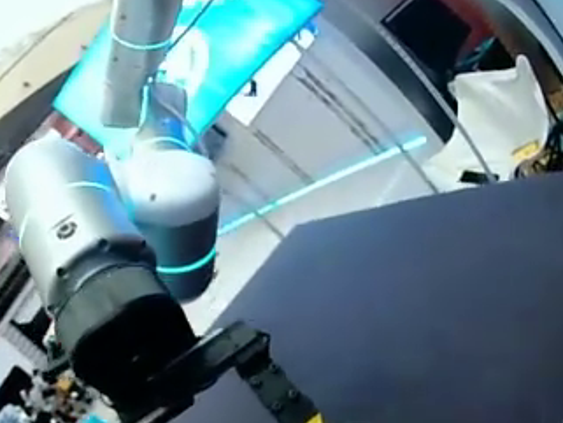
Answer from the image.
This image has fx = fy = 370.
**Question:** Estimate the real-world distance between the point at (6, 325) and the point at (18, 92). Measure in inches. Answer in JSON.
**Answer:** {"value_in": 168.5}

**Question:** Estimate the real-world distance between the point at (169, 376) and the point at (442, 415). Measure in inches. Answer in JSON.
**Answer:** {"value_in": 8.2}

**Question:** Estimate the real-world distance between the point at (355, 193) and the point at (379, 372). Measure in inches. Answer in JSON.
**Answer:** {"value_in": 134.9}

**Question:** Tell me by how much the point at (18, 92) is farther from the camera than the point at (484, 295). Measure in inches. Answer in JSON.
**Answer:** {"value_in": 165.9}

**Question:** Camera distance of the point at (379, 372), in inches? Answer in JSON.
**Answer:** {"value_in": 13.1}

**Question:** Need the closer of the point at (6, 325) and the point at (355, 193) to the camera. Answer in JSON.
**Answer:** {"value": "point at (355, 193)"}

